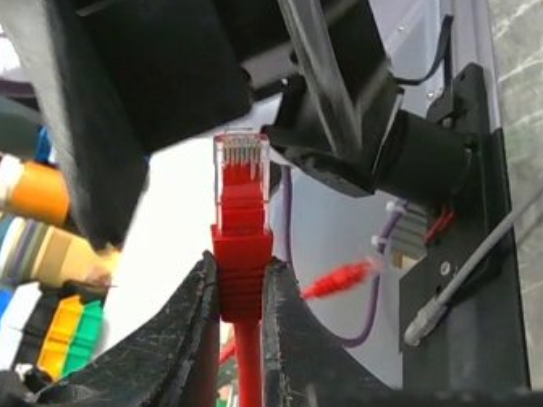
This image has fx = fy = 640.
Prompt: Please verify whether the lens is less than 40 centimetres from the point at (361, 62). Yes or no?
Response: yes

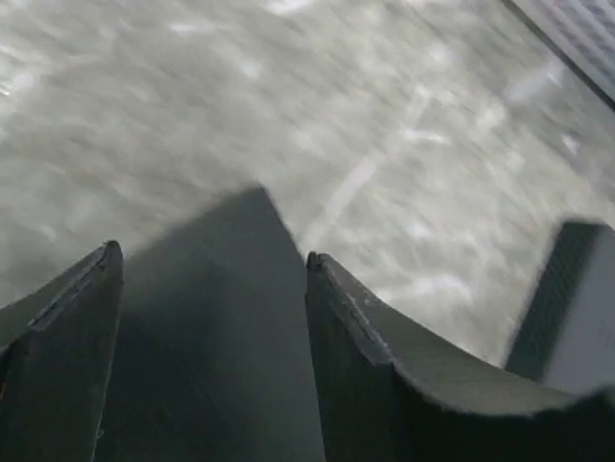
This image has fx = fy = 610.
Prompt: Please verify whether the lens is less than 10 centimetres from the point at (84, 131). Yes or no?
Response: no

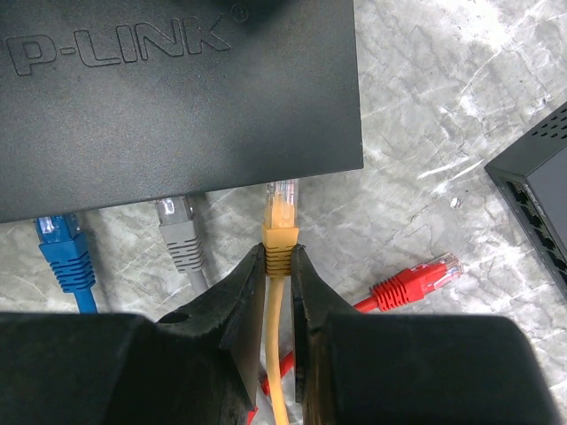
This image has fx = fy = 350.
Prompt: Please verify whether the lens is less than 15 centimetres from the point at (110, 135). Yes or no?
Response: yes

